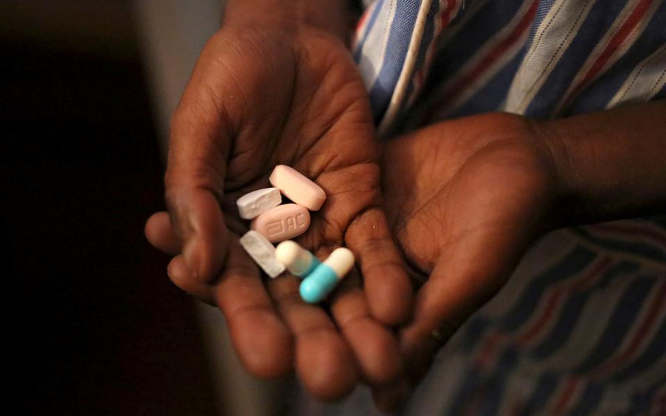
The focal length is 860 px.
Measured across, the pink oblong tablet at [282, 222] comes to 1.0 centimetres.
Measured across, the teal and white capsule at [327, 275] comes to 0.7 centimetres.
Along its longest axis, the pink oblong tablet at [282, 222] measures 1.8 centimetres.
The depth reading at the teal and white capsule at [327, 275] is 23.6 centimetres.
